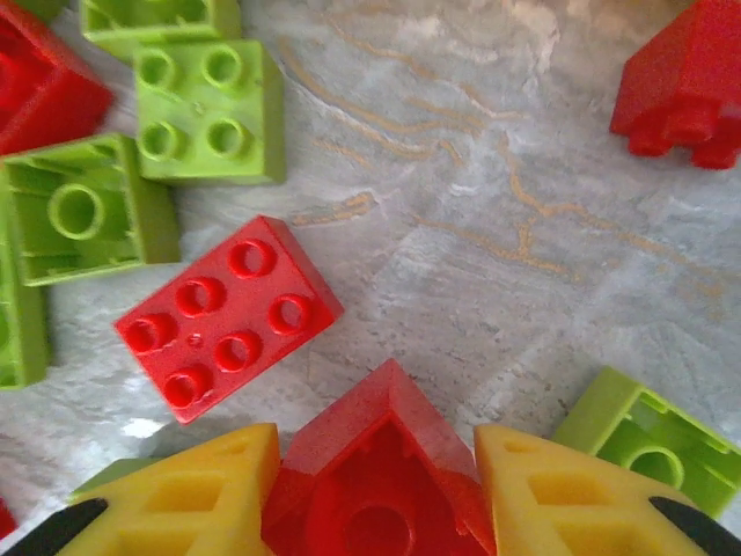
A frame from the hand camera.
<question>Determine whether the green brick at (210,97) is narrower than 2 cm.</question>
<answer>No.</answer>
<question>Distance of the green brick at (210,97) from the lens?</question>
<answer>Depth: 10.7 cm.</answer>
